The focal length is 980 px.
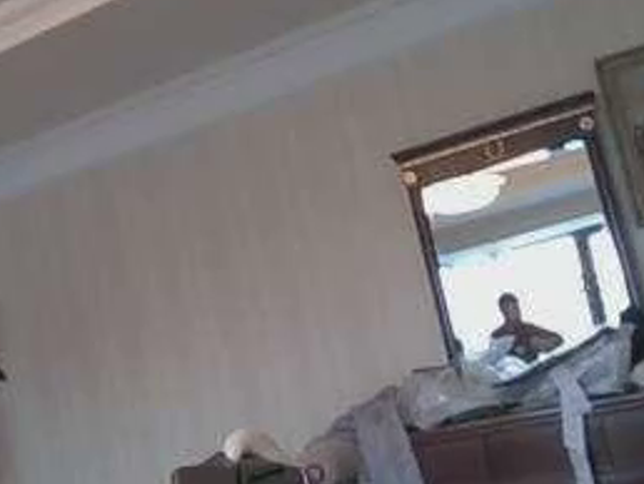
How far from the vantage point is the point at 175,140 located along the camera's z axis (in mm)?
4267

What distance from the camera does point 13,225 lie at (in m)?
4.617

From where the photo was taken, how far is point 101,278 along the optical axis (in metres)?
4.403

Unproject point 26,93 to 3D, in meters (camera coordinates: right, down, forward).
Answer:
(-1.221, -0.615, 3.921)

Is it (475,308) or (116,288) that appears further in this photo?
(116,288)

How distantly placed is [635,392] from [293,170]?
63.10 inches

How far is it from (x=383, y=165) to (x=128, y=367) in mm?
1462

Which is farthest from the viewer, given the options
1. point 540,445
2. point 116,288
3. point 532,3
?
point 116,288

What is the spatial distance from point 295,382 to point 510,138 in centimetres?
127.4

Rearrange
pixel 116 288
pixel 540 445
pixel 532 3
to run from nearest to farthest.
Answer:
pixel 540 445
pixel 532 3
pixel 116 288

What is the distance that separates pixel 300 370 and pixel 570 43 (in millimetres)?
1604

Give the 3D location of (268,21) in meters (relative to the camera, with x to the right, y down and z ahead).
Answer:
(-0.216, -0.853, 3.798)

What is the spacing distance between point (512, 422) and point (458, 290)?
0.675m

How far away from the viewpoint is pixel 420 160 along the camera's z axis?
12.500 feet

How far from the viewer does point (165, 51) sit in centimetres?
382.9

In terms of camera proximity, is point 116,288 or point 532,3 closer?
point 532,3

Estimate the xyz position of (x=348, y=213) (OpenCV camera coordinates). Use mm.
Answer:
(92, -113, 3953)

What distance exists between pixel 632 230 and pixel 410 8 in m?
1.178

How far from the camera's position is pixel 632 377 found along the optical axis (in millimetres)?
3166

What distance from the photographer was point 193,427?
13.708ft

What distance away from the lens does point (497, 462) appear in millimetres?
3213

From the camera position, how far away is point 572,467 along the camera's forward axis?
3117mm
